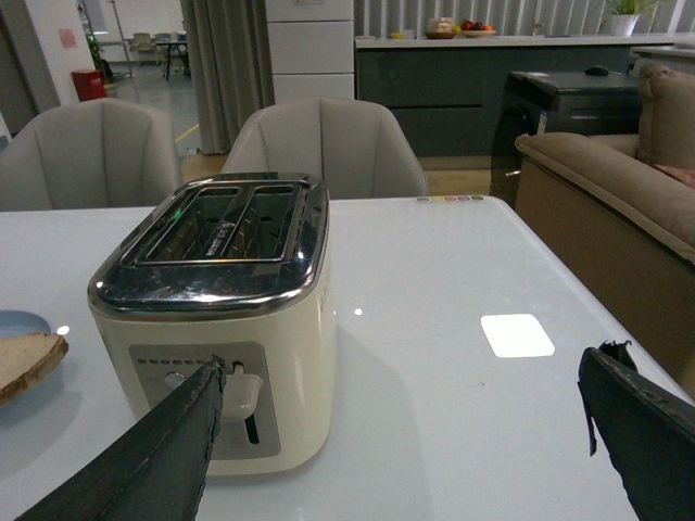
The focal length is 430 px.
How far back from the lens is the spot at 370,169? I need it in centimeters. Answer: 103.2
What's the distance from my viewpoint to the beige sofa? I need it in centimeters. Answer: 112.8
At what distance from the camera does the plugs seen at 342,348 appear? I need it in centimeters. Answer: not visible
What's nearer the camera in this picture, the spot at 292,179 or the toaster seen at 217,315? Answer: toaster seen at 217,315
